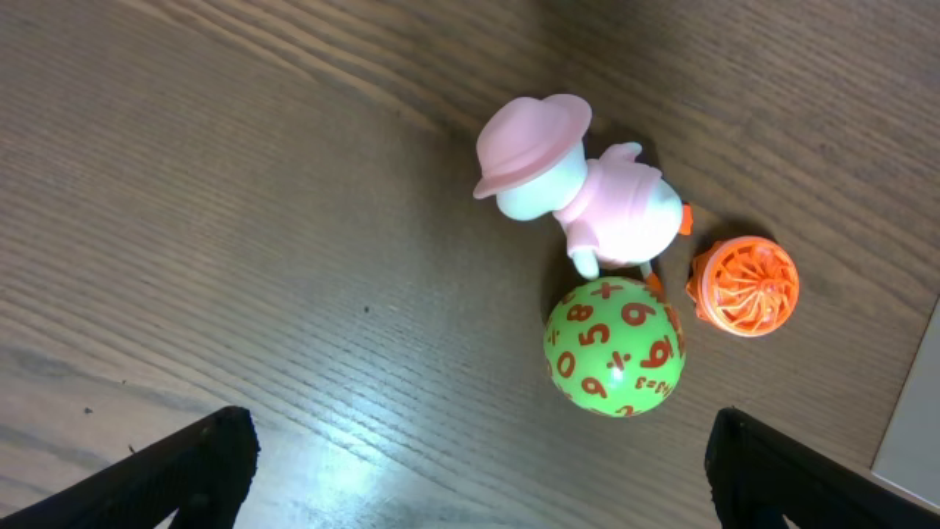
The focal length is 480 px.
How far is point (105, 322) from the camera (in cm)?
25.1
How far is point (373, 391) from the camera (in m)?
0.260
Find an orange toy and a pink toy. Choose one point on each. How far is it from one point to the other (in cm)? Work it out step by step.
Orange toy: pixel (742, 287), depth ≈ 24.3 cm
Pink toy: pixel (622, 215), depth ≈ 22.2 cm
Difference in the image plane ≈ 7.7 cm
Depth difference = 24.3 − 22.2 = 2.1 cm
Total distance = √(difference in the image plane² + depth difference²) = √(7.7² + 2.1²) = 8.0 cm
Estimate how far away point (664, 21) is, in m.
0.265
